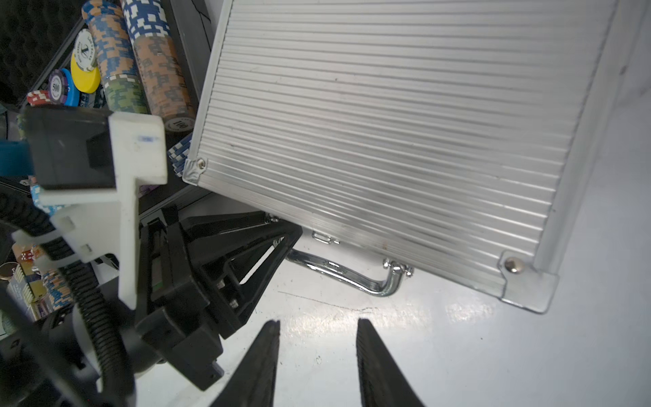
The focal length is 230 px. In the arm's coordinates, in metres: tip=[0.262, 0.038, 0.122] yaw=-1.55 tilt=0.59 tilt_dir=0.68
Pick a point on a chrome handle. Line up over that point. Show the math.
Chrome handle: pixel (380, 289)
Spot straight below the gripper: (368, 264)
Gap right in the image ≈ 0.011 m
Gap up in the image ≈ -0.018 m
Image right, in the arm's axes = (cos(yaw), sin(yaw)) = (cos(-1.55), sin(-1.55)) = (0.021, -1.000)
Image up, in the arm's axes = (-sin(yaw), cos(yaw)) = (1.000, 0.021)
Move = gap right × image right + gap up × image up = 0.011 × (0.021, -1.000) + (-0.018) × (1.000, 0.021) = (-0.018, -0.011) m
New position = tip + move = (0.262, 0.038) + (-0.018, -0.011) = (0.244, 0.027) m
Length of the move = √((-0.018)² + (-0.011)²) = 0.021 m
Already lined up (within 0.02 m)? 0.021 ≥ 0.02, so no
